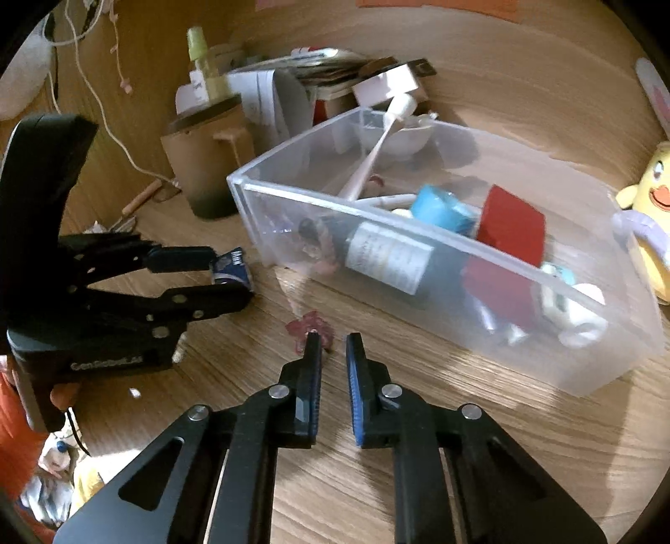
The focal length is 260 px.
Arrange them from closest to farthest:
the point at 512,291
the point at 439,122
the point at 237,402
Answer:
the point at 512,291, the point at 237,402, the point at 439,122

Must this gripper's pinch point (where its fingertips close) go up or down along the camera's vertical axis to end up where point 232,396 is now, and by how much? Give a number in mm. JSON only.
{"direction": "down", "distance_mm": 32}

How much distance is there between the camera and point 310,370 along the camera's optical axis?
0.280ft

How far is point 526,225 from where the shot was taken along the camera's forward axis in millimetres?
153

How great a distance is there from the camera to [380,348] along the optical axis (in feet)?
0.47

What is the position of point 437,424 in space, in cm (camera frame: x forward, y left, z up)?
(6.4, -3.2, -4.4)

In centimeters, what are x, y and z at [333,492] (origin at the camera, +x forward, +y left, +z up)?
(9.3, -0.2, -10.3)

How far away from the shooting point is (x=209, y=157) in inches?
7.68

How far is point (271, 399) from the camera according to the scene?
0.232 ft

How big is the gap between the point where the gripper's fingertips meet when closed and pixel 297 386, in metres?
0.05

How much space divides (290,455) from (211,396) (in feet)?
0.19

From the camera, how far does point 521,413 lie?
0.10 metres

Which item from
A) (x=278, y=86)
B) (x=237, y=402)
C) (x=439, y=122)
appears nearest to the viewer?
(x=237, y=402)

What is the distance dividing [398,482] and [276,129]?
281 mm

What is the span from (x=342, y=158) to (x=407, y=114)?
72 millimetres

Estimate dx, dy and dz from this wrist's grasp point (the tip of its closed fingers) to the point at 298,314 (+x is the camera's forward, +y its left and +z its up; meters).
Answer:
(0.036, 0.021, 0.013)

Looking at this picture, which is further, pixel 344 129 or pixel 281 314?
pixel 344 129

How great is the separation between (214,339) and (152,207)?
28.3 cm

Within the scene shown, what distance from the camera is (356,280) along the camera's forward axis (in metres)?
0.15

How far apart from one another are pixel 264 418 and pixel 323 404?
0.234 feet

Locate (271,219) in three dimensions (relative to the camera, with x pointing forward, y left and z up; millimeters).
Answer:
(145, 34, 34)

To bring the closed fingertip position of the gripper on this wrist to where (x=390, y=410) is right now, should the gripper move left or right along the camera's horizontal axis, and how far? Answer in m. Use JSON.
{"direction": "right", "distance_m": 0.017}

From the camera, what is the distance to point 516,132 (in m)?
0.23

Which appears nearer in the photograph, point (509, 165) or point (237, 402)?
point (237, 402)

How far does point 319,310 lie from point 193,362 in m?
0.09

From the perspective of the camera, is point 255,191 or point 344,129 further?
point 344,129

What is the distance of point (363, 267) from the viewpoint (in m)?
0.13
